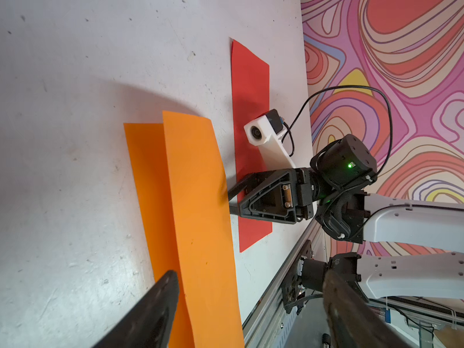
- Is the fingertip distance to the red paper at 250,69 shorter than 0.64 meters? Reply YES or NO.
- YES
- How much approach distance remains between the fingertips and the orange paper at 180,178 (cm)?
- 8.3 centimeters
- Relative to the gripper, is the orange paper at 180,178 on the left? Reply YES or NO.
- YES
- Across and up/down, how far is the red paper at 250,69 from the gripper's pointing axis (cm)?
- 0.4 centimeters to the right, 8.3 centimeters up
